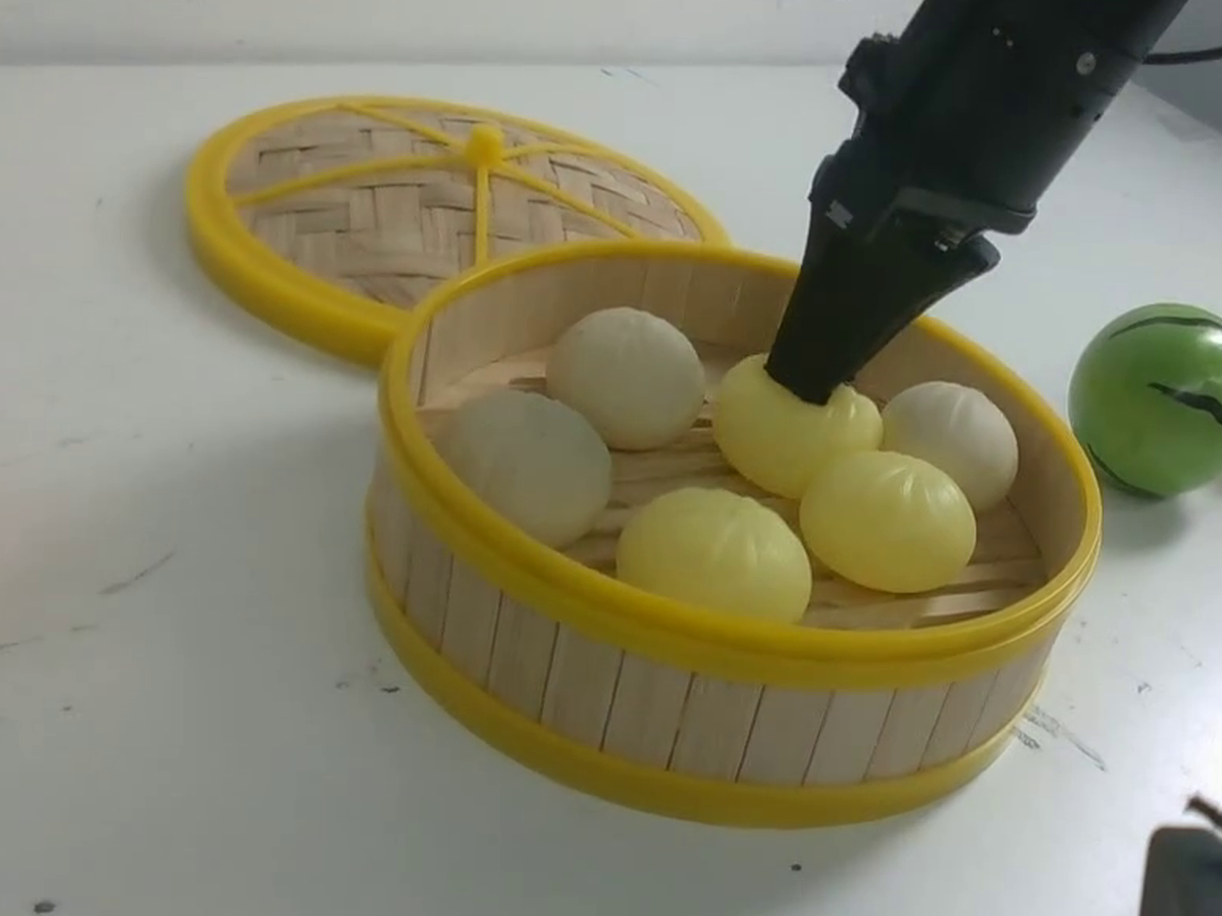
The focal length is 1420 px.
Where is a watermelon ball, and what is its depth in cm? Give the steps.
Position in the image: (1169, 377)
Edges: (1116, 320), (1219, 475)
Size in the image = sqrt((1219 - 1116)**2 + (475 - 320)**2) = 186 px
Real size ~ 7.3 cm
Distance = focal length * real size / size in the image = 1420 * 7.3 / 186 = 55.7 cm
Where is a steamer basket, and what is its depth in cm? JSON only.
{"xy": [363, 196], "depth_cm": 55.9}
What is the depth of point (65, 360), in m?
0.47
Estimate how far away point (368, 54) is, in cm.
74.5
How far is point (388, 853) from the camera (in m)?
0.35
